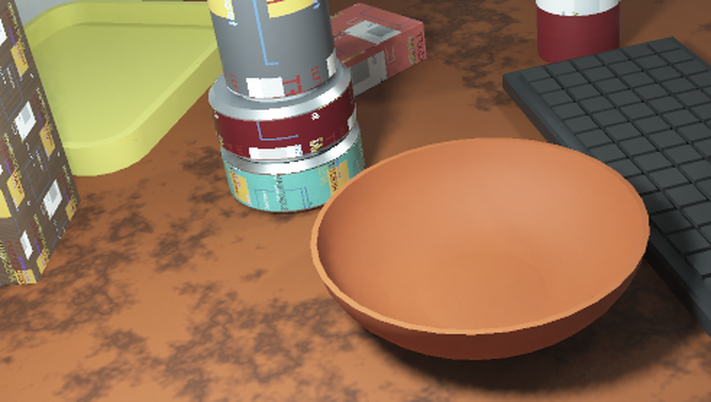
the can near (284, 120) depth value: 22.3 inches.
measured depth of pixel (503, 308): 19.6 inches.
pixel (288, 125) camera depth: 22.3 inches.
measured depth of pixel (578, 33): 27.5 inches.
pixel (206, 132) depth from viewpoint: 27.6 inches.
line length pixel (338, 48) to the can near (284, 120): 6.6 inches.
